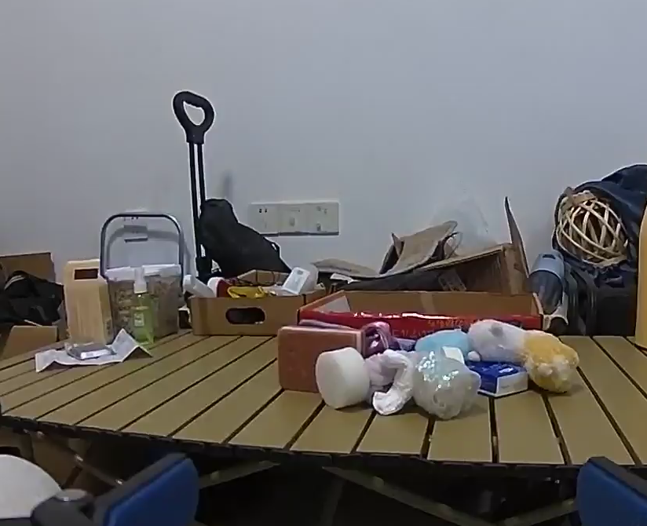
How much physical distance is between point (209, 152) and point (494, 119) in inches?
31.49

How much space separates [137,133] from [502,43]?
3.546ft

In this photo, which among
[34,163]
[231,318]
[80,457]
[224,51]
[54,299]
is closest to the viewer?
[80,457]

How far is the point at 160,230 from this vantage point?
1.718 m

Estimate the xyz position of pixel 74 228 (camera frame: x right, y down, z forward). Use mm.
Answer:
(-813, -127, 1787)

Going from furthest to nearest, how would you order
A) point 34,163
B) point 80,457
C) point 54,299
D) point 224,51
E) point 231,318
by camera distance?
point 34,163
point 224,51
point 54,299
point 231,318
point 80,457

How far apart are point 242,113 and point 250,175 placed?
0.595 ft

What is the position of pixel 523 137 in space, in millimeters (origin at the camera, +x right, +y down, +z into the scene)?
(515, -338, 1452)

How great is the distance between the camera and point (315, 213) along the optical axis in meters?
1.612

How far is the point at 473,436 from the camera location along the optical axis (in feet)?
1.798

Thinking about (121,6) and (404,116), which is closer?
(404,116)

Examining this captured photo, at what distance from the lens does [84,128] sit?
173.6 centimetres

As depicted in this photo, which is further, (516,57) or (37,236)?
(37,236)

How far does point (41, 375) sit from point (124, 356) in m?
0.149

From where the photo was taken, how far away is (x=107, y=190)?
1744 millimetres

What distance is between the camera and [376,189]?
1563 millimetres

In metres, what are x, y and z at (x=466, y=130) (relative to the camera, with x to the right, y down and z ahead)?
(0.367, -0.354, 1.487)

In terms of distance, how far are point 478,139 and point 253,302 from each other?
805 mm

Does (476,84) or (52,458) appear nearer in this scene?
(52,458)

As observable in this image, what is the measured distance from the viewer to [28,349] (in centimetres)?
113.5

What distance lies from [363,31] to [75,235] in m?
1.083

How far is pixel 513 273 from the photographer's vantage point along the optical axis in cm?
113.4

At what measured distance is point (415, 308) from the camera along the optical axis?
0.985 m
